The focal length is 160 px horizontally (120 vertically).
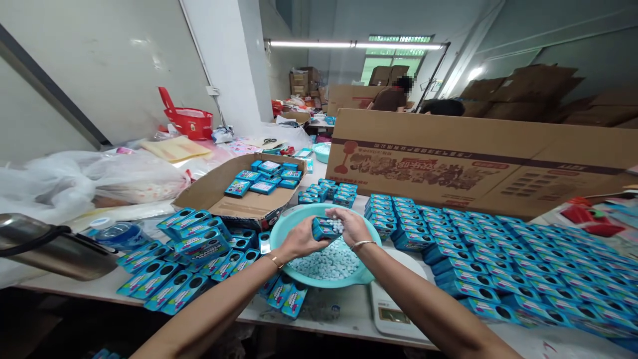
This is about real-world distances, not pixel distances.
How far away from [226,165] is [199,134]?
0.502m

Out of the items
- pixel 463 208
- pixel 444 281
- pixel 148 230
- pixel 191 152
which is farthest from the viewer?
pixel 191 152

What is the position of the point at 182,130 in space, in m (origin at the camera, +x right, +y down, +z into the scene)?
(-0.827, -0.414, 0.986)

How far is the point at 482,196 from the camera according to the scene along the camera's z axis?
683 millimetres

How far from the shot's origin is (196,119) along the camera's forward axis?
951mm

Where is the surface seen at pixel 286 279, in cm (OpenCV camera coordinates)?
(-6.2, 30.4, 36.0)

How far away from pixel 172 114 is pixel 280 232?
112.8 centimetres

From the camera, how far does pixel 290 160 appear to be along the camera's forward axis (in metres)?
0.906

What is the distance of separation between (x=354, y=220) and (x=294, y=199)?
0.416 meters

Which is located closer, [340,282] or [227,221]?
[340,282]

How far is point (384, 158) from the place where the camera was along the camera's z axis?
65.1cm

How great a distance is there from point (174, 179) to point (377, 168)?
0.919 metres

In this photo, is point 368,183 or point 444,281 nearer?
point 444,281

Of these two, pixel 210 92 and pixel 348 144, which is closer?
pixel 348 144

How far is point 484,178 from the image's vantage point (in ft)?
2.030

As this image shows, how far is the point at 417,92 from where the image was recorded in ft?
18.679

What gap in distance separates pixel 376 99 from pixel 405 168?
1921mm

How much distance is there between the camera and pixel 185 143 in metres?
0.961

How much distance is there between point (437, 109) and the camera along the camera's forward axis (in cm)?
105.5

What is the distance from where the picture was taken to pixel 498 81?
8.141 feet

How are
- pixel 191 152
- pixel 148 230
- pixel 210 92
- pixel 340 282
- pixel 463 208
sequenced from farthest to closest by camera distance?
pixel 210 92
pixel 191 152
pixel 463 208
pixel 148 230
pixel 340 282

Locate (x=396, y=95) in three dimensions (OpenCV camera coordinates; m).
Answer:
(1.024, -1.407, 1.950)

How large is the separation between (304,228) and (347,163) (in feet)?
1.466
